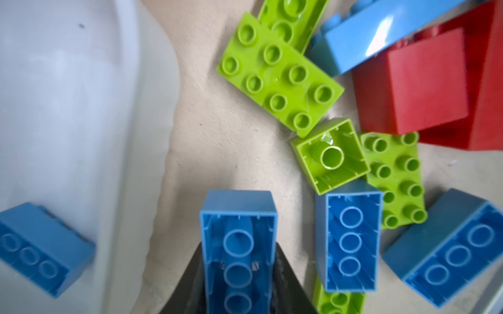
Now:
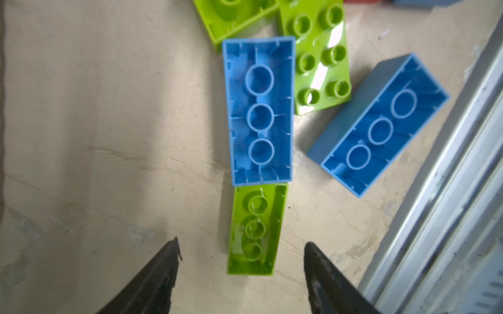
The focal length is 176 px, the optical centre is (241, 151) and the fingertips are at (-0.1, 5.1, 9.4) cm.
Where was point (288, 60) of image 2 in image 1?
[376, 206]
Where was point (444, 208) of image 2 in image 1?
out of view
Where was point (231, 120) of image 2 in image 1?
[327, 246]
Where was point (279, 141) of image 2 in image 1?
[364, 257]
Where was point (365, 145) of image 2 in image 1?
[443, 266]
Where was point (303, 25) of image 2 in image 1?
[385, 172]
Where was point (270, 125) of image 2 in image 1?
[358, 248]
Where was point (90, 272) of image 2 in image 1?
out of view
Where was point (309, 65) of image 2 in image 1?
[388, 198]
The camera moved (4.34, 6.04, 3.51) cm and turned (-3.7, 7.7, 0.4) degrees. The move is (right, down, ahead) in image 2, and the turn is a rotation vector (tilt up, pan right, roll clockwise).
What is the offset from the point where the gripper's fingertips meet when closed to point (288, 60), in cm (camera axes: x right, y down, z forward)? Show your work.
Same point in image 1: (376, 206)
Lens distortion: small, but non-square pixels can throw off triangulation
Depth by eye: about 7.9 cm
Right of the camera: about 2.1 cm
Down from the camera: about -3.9 cm
Offset = (right, down, depth) - fingertips = (2.1, -3.9, 7.9) - (-0.1, 5.1, 9.4) = (2.2, -9.0, -1.5) cm
If I closed now, would that point be between the fingertips? no
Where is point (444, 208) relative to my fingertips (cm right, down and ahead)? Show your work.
Same point in image 1: out of view, so can't triangulate
Depth by eye: about 13.4 cm
Right of the camera: about 15.5 cm
Down from the camera: about 4.0 cm
Offset = (right, down, depth) - fingertips = (15.5, 4.0, 13.4) - (-0.1, 5.1, 9.4) = (15.6, -1.1, 4.0) cm
If I closed now, would that point be between the fingertips? no
